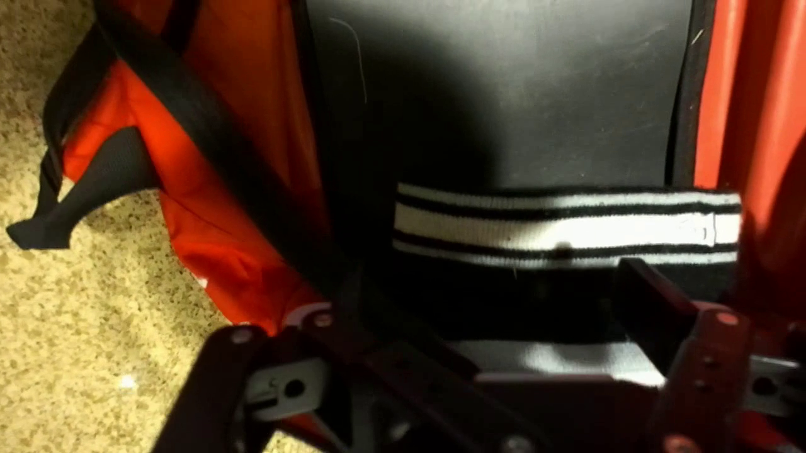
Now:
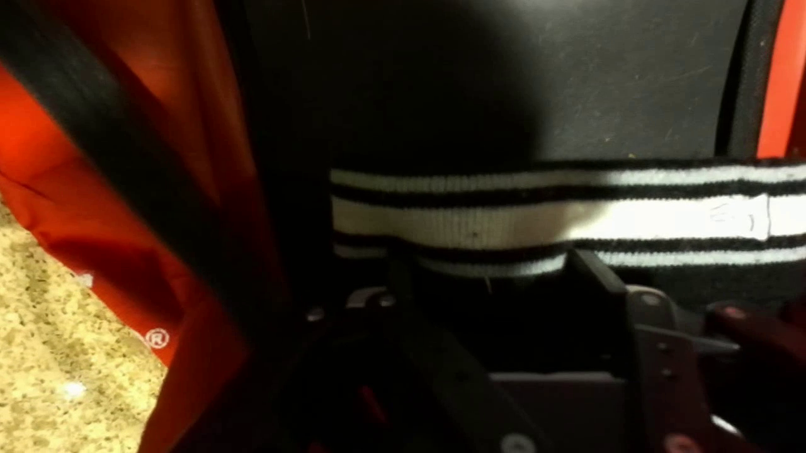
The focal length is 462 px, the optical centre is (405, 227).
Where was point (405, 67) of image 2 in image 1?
[434, 122]
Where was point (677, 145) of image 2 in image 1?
[635, 179]
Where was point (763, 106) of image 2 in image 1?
[696, 152]
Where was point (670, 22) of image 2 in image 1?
[624, 93]
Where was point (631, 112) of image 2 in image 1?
[599, 155]
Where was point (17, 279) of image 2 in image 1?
[140, 274]
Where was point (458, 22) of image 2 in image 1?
[472, 92]
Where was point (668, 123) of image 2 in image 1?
[627, 163]
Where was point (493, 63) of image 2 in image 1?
[497, 120]
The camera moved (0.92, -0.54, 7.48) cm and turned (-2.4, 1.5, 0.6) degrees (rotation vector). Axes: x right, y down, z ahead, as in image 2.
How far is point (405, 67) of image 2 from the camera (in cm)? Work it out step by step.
In image 1: (434, 122)
Lens distortion: small
Without the rotation = (434, 122) rotated by (2.4, -1.5, -0.6) degrees = (421, 101)
Shift in y = 101 - 67 = 34 px
Pixels from centre = 101 - 227 = -126 px
Depth = (focal length × move down - pixels from centre × move ahead) / shift = (462 × (-0.54) - (-126) × 7.48) / 34 = (-249.48 - (-942.48)) / 34 = 693 / 34 = 20.4 cm
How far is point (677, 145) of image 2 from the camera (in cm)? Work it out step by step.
In image 1: (635, 179)
Lens distortion: small
Without the rotation = (635, 179) rotated by (2.4, -1.5, -0.6) degrees = (621, 158)
Shift in x = 621 - 677 = -56 px
Pixels from centre = 621 - 405 = 216 px
Depth = (focal length × move right - pixels from centre × move ahead) / shift = (462 × 0.92 - 216 × 7.48) / (-56) = (425.04 - 1615.68) / (-56) = -1190.64 / (-56) = 21.3 cm
